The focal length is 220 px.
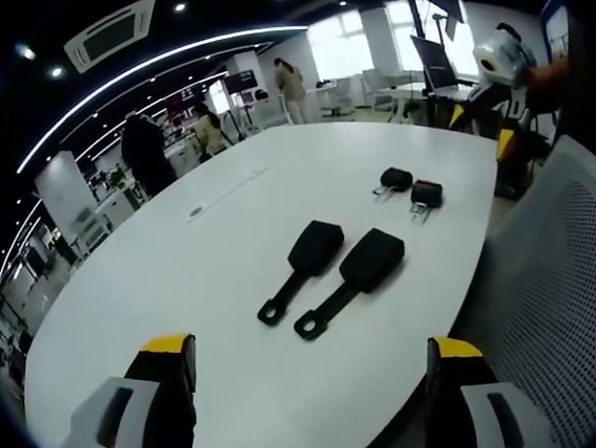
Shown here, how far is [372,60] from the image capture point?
3276 millimetres

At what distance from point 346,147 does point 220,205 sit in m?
0.374

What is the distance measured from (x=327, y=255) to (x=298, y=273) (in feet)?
0.145

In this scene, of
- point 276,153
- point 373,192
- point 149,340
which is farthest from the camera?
point 276,153

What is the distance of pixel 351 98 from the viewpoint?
3844mm

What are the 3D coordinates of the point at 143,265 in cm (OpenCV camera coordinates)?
(-37.1, 9.6, 43.1)

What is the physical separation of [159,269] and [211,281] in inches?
6.72

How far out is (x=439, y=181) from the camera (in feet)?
1.148

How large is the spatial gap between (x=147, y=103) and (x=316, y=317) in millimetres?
6580

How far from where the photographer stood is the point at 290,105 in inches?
117.85

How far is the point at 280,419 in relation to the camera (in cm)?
14.9

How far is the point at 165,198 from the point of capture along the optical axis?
0.758 meters

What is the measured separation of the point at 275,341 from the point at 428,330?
164mm

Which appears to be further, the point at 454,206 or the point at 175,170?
the point at 175,170

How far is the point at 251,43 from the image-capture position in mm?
4174

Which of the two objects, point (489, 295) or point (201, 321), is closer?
point (489, 295)

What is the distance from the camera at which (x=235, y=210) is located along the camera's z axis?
0.475m

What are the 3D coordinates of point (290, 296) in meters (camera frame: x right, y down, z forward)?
(-0.010, 0.090, 0.263)

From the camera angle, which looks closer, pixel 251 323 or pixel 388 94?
pixel 251 323

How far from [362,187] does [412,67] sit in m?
4.200

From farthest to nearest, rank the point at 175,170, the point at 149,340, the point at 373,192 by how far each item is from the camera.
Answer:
the point at 175,170
the point at 373,192
the point at 149,340

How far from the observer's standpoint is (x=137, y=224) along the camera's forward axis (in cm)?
66.0

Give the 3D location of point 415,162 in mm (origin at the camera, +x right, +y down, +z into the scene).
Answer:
(258, -137, 426)
